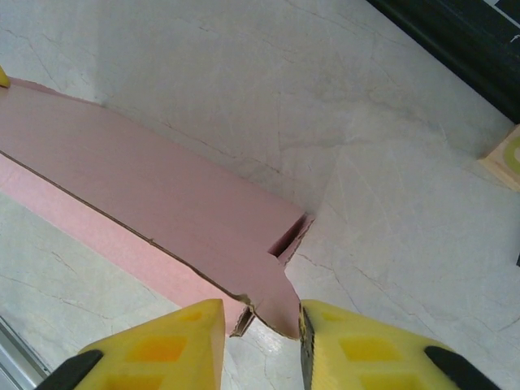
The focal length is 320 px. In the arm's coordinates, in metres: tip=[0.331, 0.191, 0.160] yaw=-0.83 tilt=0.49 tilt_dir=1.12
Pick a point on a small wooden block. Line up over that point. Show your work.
Small wooden block: pixel (502, 162)
Going straight down, the gripper lands at: (298, 241)
Offset right in the image ≈ 0.124 m
Offset up in the image ≈ 0.053 m
Image right, in the arm's axes = (cos(yaw), sin(yaw)) = (cos(-0.83), sin(-0.83)) = (0.675, -0.738)
Image up, in the arm's axes = (-sin(yaw), cos(yaw)) = (0.738, 0.675)
Move = offset right × image right + offset up × image up = 0.124 × (0.675, -0.738) + 0.053 × (0.738, 0.675) = (0.123, -0.056) m
Goal = tip + move = (0.331, 0.191) + (0.123, -0.056) = (0.454, 0.135) m
Length of the move = √(0.123² + (-0.056)²) = 0.135 m
Lined up to begin with (within 0.02 m)? 0.135 ≥ 0.02, so no
